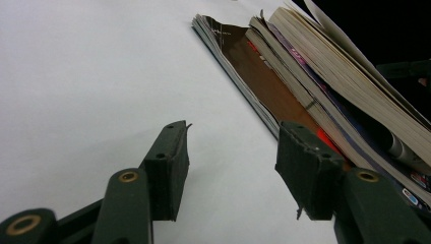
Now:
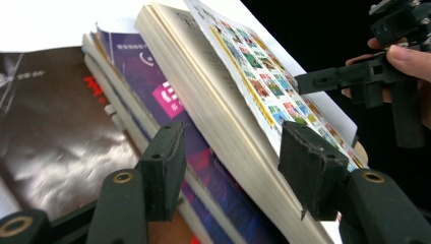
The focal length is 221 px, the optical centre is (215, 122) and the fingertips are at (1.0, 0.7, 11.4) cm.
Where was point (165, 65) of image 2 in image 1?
[293, 39]
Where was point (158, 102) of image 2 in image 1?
[293, 56]
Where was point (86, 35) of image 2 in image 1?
[253, 17]
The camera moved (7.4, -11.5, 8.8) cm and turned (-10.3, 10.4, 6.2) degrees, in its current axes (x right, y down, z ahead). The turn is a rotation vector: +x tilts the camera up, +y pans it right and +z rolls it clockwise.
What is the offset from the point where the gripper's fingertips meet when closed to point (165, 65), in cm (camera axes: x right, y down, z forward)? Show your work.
In image 1: (293, 39)
Lens distortion: small
Without the rotation = (293, 39) rotated by (10.3, -10.4, -6.2) degrees = (243, -12)
Disparity in x = 243 - 165 = 78 px
Pixels from centre = 243 - 215 = 28 px
Depth = (focal length · move right - pixels from centre · move ahead) / disparity = (221 · 7.4 - 28 · 8.8) / 78 = (1635.4 - 246.4) / 78 = 1389 / 78 = 17.8 cm
Right of the camera = (x - centre x) · depth / focal length = (165 - 215) · 17.8 / 221 = -4.0 cm
Down from the camera = (y - centre y) · depth / focal length = (65 - 122) · 17.8 / 221 = -4.6 cm
From the fingertips = (right, down, depth) - fingertips = (-4.0, -4.6, 17.8) - (1.0, 0.7, 11.4) = (-5.0, -5.3, 6.4) cm
Between the fingers? no
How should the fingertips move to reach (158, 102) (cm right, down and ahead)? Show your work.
In image 1: (293, 56)
Lens distortion: small
Without the rotation = (293, 56) rotated by (10.3, -10.4, -6.2) degrees = (244, 8)
Disparity in y = 8 - 102 = -94 px
Pixels from centre = 8 - 122 = -114 px
Depth = (focal length · move down - pixels from centre · move ahead) / disparity = (221 · (-11.5) - (-114) · 8.8) / (-94) = (-2541.5 - (-1003.2)) / (-94) = -1538.3 / (-94) = 16.4 cm
Right of the camera = (x - centre x) · depth / focal length = (158 - 215) · 16.4 / 221 = -4.2 cm
Down from the camera = (y - centre y) · depth / focal length = (102 - 122) · 16.4 / 221 = -1.5 cm
From the fingertips = (right, down, depth) - fingertips = (-4.2, -1.5, 16.4) - (1.0, 0.7, 11.4) = (-5.2, -2.2, 5.0) cm
Between the fingers? no
